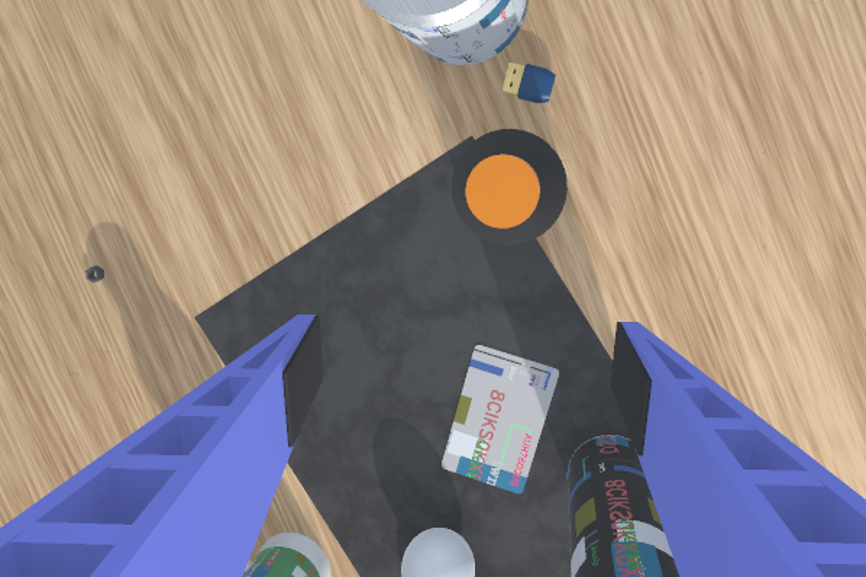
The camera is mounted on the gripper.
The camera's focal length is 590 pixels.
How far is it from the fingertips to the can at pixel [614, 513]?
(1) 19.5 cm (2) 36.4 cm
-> (1) 19.5 cm
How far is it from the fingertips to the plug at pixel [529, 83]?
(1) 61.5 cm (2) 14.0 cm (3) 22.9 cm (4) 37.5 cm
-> (3) 22.9 cm
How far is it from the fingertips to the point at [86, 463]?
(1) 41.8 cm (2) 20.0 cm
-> (1) 41.8 cm
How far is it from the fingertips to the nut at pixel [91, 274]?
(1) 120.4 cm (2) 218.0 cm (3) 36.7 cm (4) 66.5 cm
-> (3) 36.7 cm
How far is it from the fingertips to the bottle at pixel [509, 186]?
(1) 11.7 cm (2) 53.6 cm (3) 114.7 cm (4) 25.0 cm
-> (1) 11.7 cm
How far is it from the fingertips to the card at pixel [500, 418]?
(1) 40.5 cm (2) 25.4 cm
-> (2) 25.4 cm
